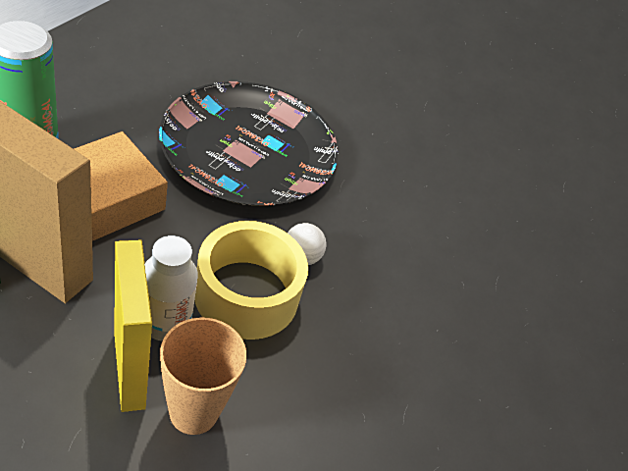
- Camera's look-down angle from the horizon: 48 deg
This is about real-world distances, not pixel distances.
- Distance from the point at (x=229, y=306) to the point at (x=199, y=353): 2.3 inches
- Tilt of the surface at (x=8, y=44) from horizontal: 1 deg
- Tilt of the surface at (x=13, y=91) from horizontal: 90 deg
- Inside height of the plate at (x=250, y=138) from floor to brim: 0.5 inches
